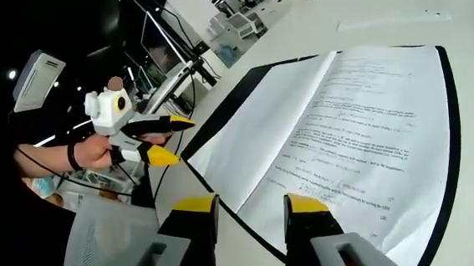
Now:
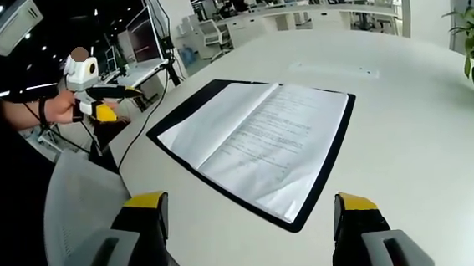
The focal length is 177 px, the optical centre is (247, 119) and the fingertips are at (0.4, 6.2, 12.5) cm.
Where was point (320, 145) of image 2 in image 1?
[436, 149]
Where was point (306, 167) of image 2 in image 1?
[426, 201]
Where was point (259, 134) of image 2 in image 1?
[330, 141]
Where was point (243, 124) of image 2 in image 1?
[300, 126]
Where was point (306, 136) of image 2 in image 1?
[410, 132]
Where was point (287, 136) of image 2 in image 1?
[379, 139]
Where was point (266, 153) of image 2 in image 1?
[349, 180]
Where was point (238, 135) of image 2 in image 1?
[294, 150]
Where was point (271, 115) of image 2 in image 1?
[342, 103]
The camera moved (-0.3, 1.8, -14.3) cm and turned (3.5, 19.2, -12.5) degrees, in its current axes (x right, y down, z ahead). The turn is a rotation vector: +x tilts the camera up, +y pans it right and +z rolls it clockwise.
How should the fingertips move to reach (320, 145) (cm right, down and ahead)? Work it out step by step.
Match in image 1: (436, 149)
Lens distortion: too large to triangulate
Depth: about 26.7 cm
Right of the camera: about 11.8 cm
Down from the camera: about 4.2 cm
From the fingertips = (right, down, depth) - fingertips = (11.8, 4.2, 26.7) - (0.4, 6.2, 12.5) = (11.4, -2.0, 14.2) cm
Between the fingers? no
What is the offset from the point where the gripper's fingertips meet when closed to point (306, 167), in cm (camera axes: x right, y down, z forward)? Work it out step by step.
Match in image 1: (426, 201)
Lens distortion: too large to triangulate
Depth: about 23.9 cm
Right of the camera: about 8.6 cm
Down from the camera: about 6.9 cm
From the fingertips = (right, down, depth) - fingertips = (8.6, 6.9, 23.9) - (0.4, 6.2, 12.5) = (8.2, 0.7, 11.4) cm
Between the fingers? no
